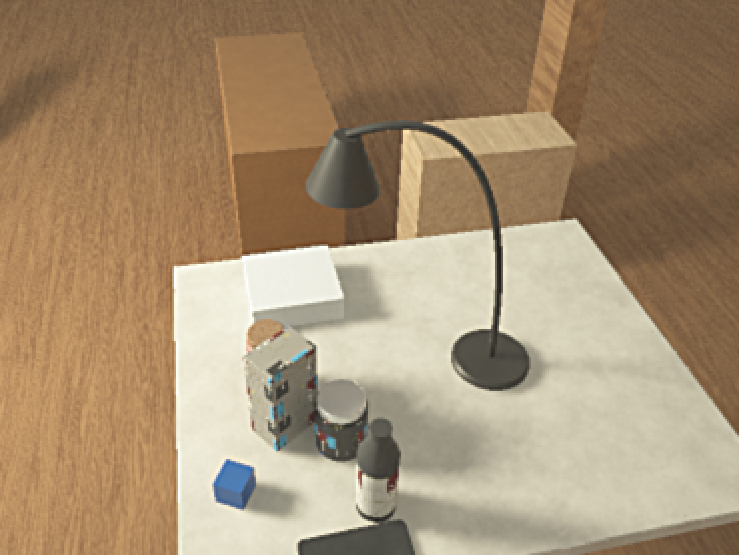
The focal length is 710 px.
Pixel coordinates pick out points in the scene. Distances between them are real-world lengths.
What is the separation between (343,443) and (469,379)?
0.263m

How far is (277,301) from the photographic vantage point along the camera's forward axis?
128.1 centimetres

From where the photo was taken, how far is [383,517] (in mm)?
1019

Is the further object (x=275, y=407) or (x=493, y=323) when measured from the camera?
(x=493, y=323)

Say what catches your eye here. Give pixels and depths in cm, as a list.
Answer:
- jar (341,419): 102.8 cm
- block (235,483): 101.2 cm
- box (283,387): 102.8 cm

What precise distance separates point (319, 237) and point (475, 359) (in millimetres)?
1265

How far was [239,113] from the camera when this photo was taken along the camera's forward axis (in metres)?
2.326

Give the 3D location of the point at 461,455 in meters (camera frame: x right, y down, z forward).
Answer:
(0.141, 0.272, 1.110)

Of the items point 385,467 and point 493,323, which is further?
point 493,323

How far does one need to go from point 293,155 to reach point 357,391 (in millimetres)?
1268

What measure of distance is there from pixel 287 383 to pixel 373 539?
0.796 ft

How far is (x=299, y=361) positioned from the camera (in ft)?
3.371

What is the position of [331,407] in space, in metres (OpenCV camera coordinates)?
(-0.055, 0.187, 1.038)

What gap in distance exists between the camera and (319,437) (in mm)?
1079

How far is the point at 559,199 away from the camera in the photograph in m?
2.332

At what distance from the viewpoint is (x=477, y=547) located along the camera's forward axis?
3.279ft

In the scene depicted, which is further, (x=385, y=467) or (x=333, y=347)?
(x=333, y=347)

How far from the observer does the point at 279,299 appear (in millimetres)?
1285
